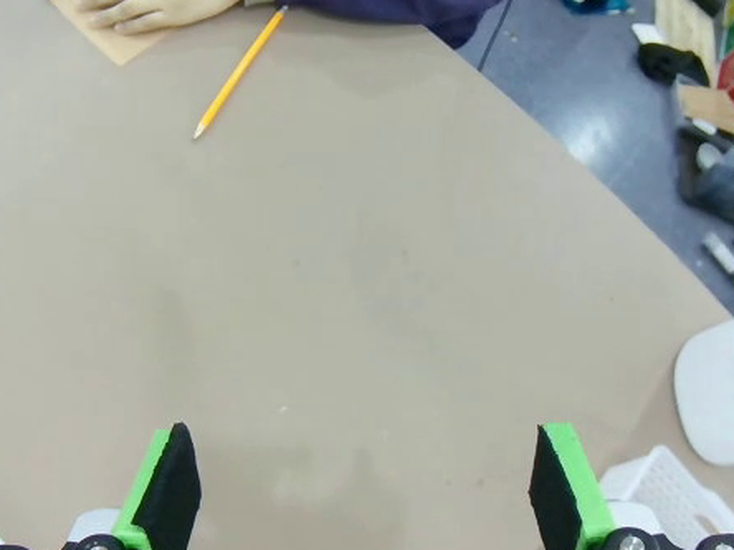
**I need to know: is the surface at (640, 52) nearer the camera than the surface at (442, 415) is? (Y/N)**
N

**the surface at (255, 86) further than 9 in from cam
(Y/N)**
Y

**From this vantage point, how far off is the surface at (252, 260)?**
18.3 in

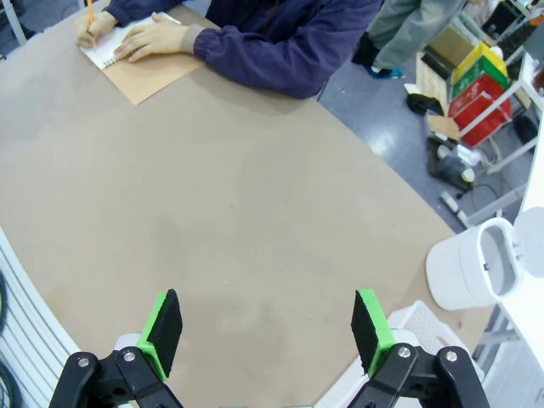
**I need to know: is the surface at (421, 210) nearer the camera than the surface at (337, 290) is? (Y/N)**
N

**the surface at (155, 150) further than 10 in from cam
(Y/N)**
Y

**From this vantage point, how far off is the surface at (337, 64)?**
19.9 in

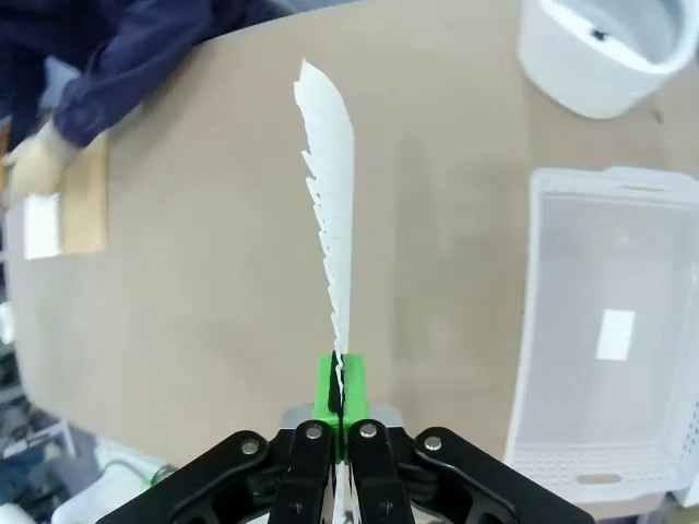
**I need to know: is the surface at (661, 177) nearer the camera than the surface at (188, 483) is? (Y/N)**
N

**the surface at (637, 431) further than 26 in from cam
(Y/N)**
N

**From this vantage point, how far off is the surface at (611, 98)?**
10.1 in

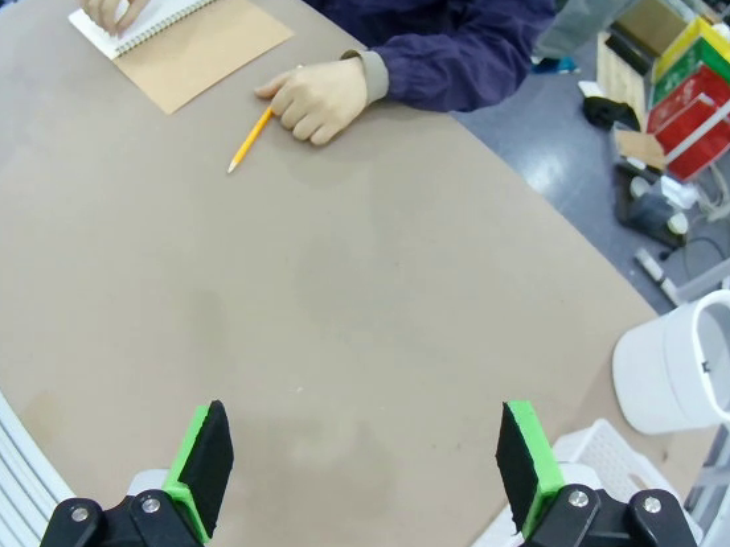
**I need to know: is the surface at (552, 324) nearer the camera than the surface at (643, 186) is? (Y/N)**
Y

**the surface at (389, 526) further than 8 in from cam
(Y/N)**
Y

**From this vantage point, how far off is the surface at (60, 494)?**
13.7 in

